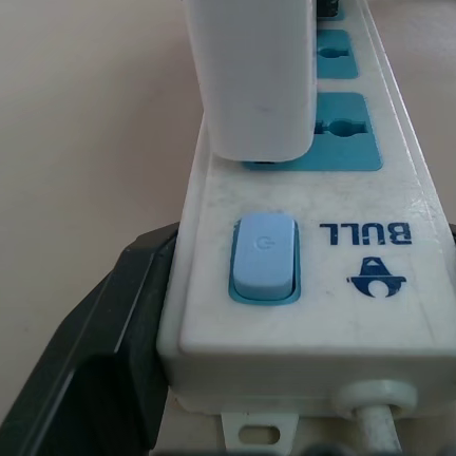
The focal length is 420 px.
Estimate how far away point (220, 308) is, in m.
0.072
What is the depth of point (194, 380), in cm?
7.4
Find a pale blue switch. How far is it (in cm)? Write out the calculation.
Position in the image: (263, 268)
Opposite edges: (234, 255), (295, 257)
Span in pixels = sqrt((295 - 234)**2 + (257 - 255)**2) = 61 px
Physical span ~ 1.1 cm
Distance from the camera = focal length * physical span / span in pixels = 420 * 1.1 / 61 = 7.6 cm
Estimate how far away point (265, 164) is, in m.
0.096
